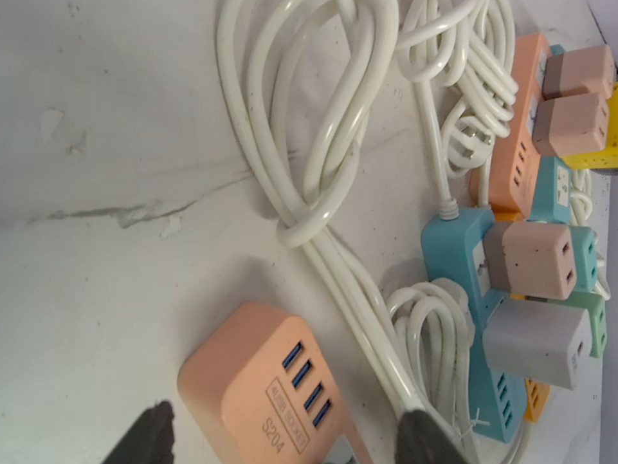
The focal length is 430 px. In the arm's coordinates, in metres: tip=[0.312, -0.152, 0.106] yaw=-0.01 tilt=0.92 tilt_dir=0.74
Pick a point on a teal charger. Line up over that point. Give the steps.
Teal charger: pixel (453, 251)
Going straight down, the gripper lands at: (125, 355)
Gap right in the image: about 0.206 m
Gap up in the image: about 0.031 m
Image right, in the arm's axes = (cos(yaw), sin(yaw)) = (cos(-0.01), sin(-0.01)) = (1.000, -0.010)
Image up, in the arm's axes = (-sin(yaw), cos(yaw)) = (0.010, 1.000)
Move = gap right * image right + gap up * image up = 0.206 * (1.000, -0.010) + 0.031 * (0.010, 1.000) = (0.206, 0.029) m
Target = tip + move = (0.312, -0.152) + (0.206, 0.029) = (0.518, -0.123) m
Distance to move = sqrt(0.206^2 + 0.029^2) = 0.208 m
Lined up already (within 0.02 m)? 0.208 >= 0.02, so no
